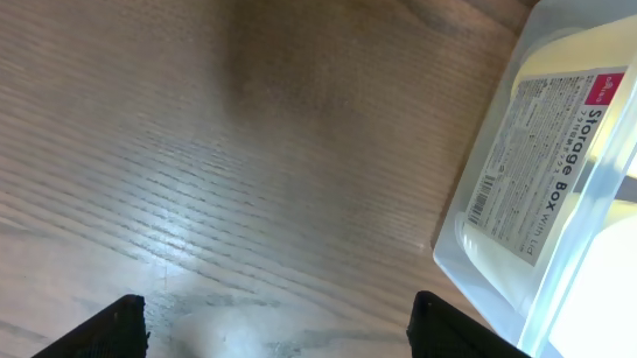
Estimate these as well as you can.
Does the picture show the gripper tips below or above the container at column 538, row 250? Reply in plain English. The gripper tips appear below the container at column 538, row 250 in the picture.
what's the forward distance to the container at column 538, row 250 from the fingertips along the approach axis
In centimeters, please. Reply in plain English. To be level with the container at column 538, row 250, the gripper must still advance 5 cm.
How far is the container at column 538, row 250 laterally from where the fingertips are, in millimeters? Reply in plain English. The sideways correction needed to align the end effector with the container at column 538, row 250 is 104 mm to the right.
